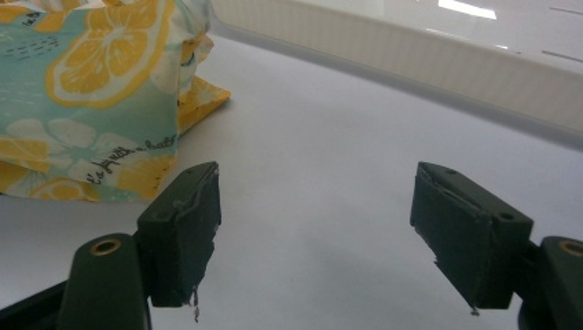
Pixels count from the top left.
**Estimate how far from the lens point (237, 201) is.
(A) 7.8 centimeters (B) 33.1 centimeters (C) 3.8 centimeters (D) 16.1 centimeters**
D

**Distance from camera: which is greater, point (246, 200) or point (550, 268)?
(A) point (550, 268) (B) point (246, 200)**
B

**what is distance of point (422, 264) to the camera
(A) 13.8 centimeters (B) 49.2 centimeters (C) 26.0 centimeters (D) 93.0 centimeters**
A

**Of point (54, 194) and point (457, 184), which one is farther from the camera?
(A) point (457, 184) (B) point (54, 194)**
B

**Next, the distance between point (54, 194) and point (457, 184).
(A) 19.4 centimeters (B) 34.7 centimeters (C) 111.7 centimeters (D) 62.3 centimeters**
A

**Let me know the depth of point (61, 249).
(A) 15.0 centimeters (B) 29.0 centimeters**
A

